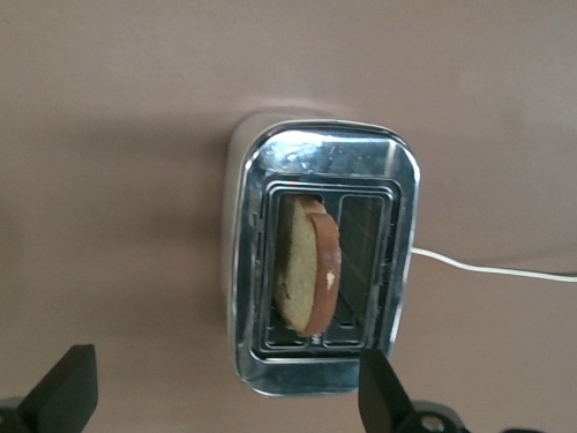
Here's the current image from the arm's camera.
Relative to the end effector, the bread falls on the right.
